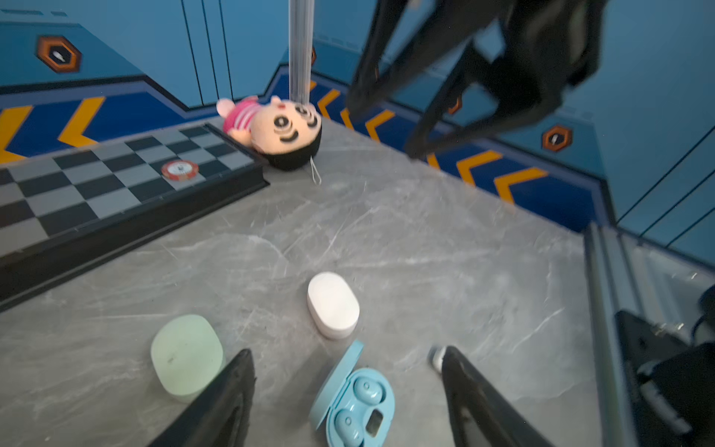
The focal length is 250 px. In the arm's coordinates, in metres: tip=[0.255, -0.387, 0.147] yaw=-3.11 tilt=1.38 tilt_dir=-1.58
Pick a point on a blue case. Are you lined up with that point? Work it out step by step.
Blue case: at (359, 402)
Going straight down, the gripper lands: below the picture
Offset right in the picture ≈ 0.028 m
Offset up in the picture ≈ 0.023 m
Picture right, in the arm's axes = (cos(yaw), sin(yaw)) = (cos(-3.11), sin(-3.11)) = (-1.000, -0.032)
Picture up, in the arm's axes = (-sin(yaw), cos(yaw)) = (0.032, -1.000)
Move = offset right · picture right + offset up · picture up = 0.028 · (-1.000, -0.032) + 0.023 · (0.032, -1.000) = (-0.027, -0.024) m
New position = tip + move = (0.255, -0.387) + (-0.027, -0.024) = (0.228, -0.411) m
Distance to move = √((-0.027)² + (-0.024)²) = 0.036 m
Lined up (within 0.02 m)? 0.036 ≥ 0.02, so no
